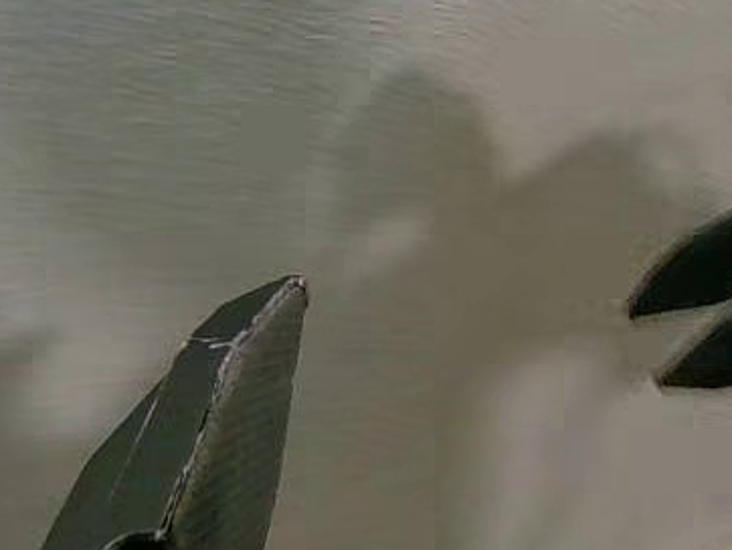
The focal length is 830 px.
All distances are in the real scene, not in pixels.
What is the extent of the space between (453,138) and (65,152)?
0.491 feet

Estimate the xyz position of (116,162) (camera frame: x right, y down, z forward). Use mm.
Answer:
(-85, -39, 286)

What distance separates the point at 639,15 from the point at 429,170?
114 mm

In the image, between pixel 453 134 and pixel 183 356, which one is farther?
pixel 453 134

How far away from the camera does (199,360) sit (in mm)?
89

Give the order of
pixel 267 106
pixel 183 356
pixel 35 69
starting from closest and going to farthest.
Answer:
pixel 183 356 < pixel 35 69 < pixel 267 106

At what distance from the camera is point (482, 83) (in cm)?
32.7

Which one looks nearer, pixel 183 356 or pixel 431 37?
pixel 183 356

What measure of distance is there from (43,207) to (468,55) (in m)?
0.16

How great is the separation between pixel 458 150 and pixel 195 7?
0.13 meters

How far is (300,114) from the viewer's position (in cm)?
30.2

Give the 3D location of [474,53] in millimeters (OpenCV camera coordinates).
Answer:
(43, -88, 317)

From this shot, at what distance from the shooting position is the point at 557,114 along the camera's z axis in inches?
13.92

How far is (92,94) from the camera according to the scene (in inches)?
10.56

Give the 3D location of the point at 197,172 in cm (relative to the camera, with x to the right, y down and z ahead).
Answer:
(-6.1, -3.7, 30.0)

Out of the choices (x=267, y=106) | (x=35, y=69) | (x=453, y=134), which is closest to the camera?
(x=35, y=69)

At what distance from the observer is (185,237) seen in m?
0.32

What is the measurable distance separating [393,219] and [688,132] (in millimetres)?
163

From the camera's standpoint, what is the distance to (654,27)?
13.57 inches

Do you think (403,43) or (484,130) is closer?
(403,43)

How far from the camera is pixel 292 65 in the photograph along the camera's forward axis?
11.38 inches

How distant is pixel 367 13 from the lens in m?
0.29
